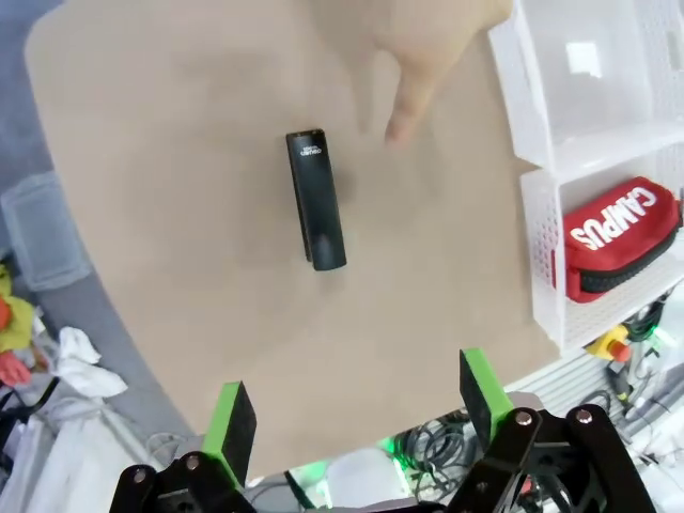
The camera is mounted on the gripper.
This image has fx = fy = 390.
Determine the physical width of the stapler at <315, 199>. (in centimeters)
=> 3.1 centimeters
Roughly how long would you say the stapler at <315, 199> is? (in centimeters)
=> 11.3 centimeters
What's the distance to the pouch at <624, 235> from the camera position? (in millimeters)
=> 365 millimeters
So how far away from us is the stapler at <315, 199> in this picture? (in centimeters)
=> 30.1 centimeters
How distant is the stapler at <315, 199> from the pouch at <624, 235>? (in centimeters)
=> 35.2 centimeters
